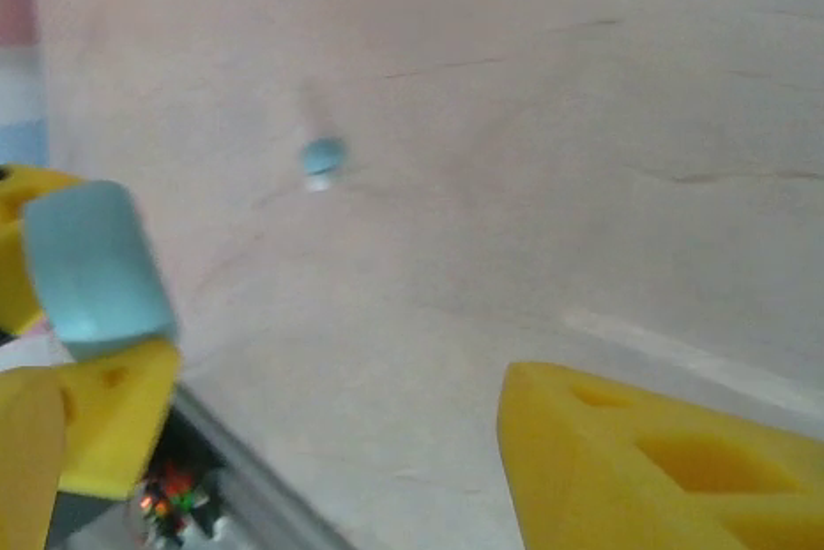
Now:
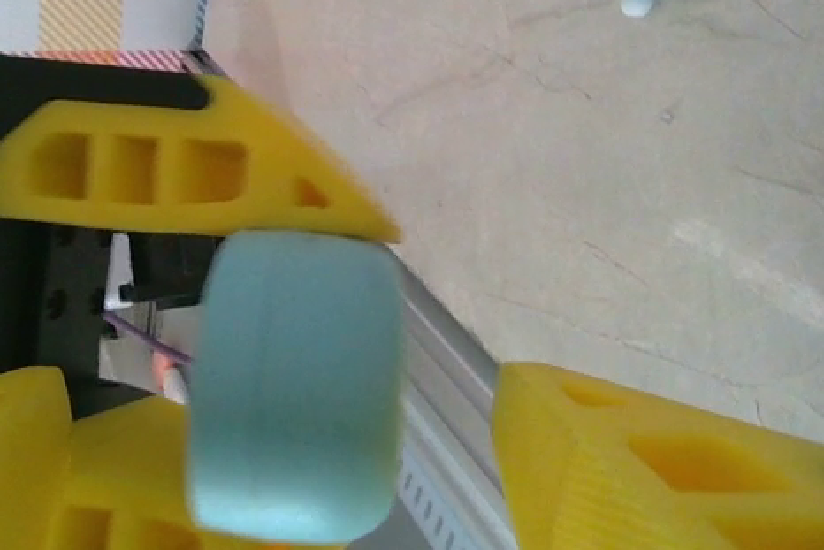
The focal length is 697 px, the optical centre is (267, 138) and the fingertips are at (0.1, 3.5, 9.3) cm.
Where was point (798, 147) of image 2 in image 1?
[440, 278]
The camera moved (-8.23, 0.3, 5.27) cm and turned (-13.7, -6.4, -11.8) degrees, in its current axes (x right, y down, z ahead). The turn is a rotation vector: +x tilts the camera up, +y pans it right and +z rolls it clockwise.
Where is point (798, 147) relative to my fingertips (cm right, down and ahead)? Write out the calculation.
Match in image 1: (440, 278)
Lens distortion: small
Without the rotation = (440, 278) rotated by (13.7, 6.4, 11.8) degrees = (504, 153)
Shift in x = 504 - 798 = -294 px
Pixels from centre = 504 - 267 = 237 px
Depth = (focal length · move right - pixels from centre · move ahead) / shift = (697 · (-8.23) - 237 · 5.27) / (-294) = (-5736.31 - 1248.99) / (-294) = -6985.3 / (-294) = 23.8 cm
Right of the camera ≈ 18.4 cm
Down from the camera ≈ 0.3 cm
Offset = (right, down, depth) - fingertips = (18.4, 0.3, 23.8) - (0.1, 3.5, 9.3) = (18.3, -3.2, 14.5) cm
Between the fingers? no
